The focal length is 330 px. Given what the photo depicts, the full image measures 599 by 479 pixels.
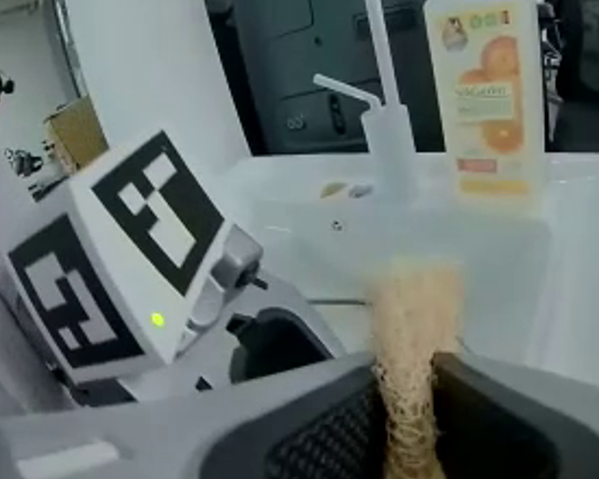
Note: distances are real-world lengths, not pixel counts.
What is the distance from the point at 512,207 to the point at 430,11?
207mm

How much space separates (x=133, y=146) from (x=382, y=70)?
0.926 feet

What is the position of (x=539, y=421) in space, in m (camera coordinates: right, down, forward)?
(0.048, 0.043, 0.056)

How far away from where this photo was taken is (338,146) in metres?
0.700

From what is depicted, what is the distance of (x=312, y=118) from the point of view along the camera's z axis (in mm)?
702

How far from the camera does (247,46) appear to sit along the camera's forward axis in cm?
71.6

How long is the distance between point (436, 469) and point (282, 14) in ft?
2.470

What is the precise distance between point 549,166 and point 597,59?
0.530 m

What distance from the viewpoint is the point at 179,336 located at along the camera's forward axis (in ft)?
0.387

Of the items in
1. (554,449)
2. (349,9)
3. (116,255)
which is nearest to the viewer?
(554,449)

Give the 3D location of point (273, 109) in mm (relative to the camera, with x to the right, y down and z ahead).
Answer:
(-72, -300, 762)

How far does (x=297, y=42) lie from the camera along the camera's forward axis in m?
0.625

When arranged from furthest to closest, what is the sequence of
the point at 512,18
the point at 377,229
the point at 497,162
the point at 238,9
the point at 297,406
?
the point at 238,9
the point at 377,229
the point at 497,162
the point at 512,18
the point at 297,406

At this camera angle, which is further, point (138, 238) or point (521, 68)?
point (521, 68)

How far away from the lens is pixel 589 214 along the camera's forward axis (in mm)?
213

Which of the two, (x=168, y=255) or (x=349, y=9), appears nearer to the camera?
(x=168, y=255)

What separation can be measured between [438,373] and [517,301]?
0.894ft

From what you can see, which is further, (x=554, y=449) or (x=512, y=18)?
(x=512, y=18)

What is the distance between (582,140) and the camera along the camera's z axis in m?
0.424

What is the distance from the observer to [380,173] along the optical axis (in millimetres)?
383

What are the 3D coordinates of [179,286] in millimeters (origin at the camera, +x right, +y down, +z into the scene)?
(-43, 17, 125)

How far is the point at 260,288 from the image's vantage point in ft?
0.659

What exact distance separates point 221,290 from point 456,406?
0.375 feet
